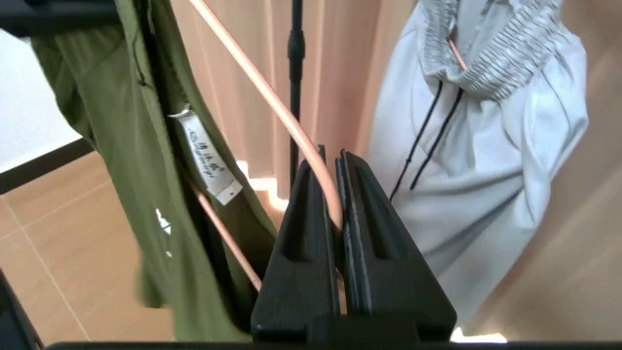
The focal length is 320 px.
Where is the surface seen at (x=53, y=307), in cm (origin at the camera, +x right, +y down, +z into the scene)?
(-86.1, 43.7, 104.6)

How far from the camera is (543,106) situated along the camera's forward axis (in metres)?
0.222

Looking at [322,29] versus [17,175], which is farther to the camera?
[17,175]

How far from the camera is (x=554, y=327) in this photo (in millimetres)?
801

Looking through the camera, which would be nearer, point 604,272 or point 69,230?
point 604,272

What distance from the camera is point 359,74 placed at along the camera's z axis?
0.809 metres

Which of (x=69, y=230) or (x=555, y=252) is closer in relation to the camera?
(x=555, y=252)

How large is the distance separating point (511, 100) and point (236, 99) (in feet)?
2.759

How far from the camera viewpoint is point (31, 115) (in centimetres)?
133.1

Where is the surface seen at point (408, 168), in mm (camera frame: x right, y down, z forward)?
(149, -14, 471)

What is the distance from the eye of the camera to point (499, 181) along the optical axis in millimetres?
276

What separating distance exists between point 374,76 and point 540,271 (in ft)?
2.001

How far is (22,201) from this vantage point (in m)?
1.326

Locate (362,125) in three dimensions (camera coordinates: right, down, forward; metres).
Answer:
(0.159, -0.154, 0.932)

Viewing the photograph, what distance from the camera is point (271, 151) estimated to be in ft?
3.824

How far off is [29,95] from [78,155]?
325mm

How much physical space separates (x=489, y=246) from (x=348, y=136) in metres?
0.687

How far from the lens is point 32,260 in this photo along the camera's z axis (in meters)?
1.156

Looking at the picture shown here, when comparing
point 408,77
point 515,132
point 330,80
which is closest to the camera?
point 515,132

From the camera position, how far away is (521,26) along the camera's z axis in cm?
23.4

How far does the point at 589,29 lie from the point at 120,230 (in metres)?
1.464

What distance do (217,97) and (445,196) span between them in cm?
89.7

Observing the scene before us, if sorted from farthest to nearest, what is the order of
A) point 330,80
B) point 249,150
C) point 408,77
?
point 249,150 → point 330,80 → point 408,77
